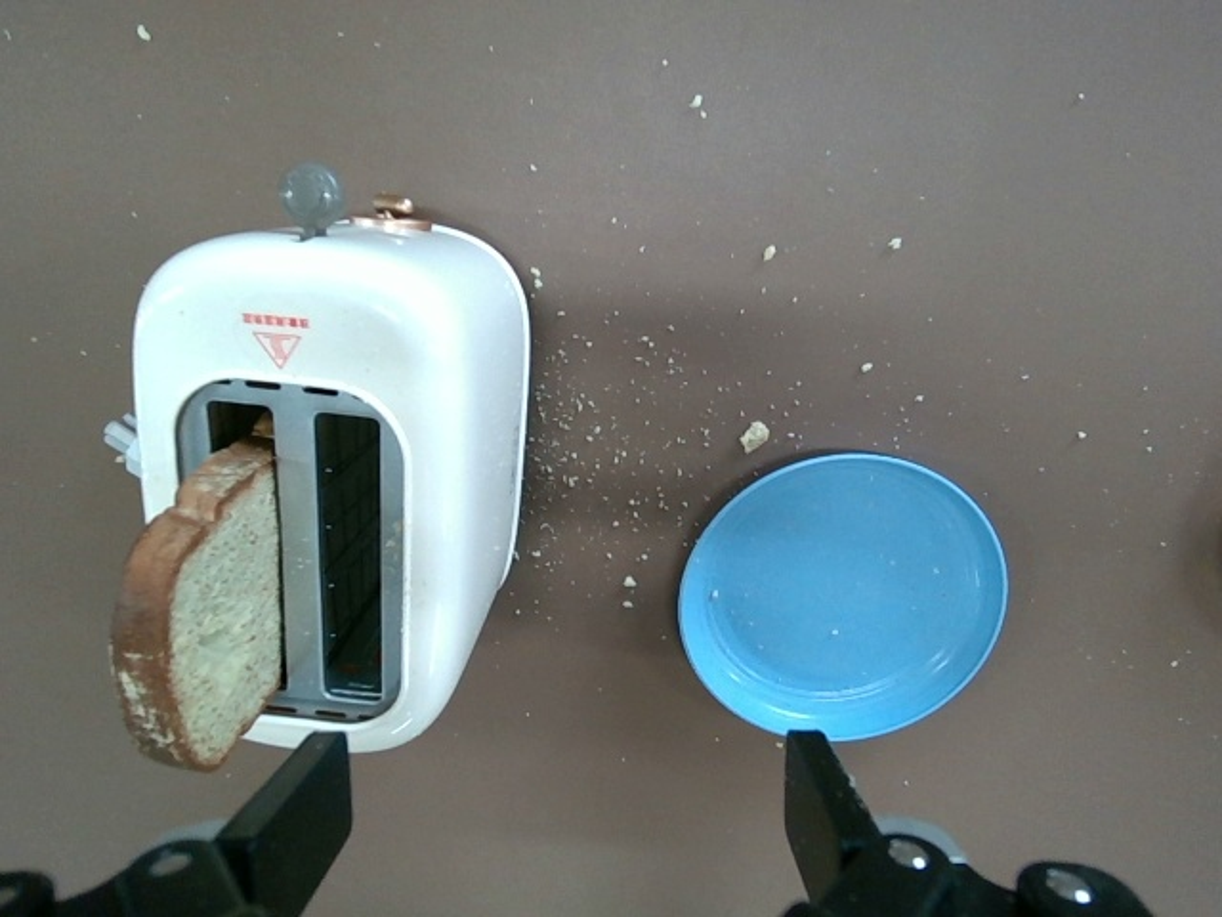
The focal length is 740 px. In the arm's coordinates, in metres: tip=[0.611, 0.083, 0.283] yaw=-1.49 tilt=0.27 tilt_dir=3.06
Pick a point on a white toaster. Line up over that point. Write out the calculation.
White toaster: at (411, 383)
Going straight down, the gripper lands at: (620, 399)
Offset right in the picture: about -0.069 m
Offset up in the picture: about 0.051 m
Picture right, in the arm's axes = (cos(yaw), sin(yaw)) = (cos(-1.49), sin(-1.49)) = (0.081, -0.997)
Picture up, in the arm's axes = (-sin(yaw), cos(yaw)) = (0.997, 0.081)
Move = offset right * picture right + offset up * picture up = -0.069 * (0.081, -0.997) + 0.051 * (0.997, 0.081) = (0.045, 0.073) m
New position = tip + move = (0.611, 0.083) + (0.045, 0.073) = (0.656, 0.156) m
Length of the move = sqrt(0.045^2 + 0.073^2) = 0.086 m
Lined up to begin with (within 0.02 m)? 0.086 >= 0.02, so no
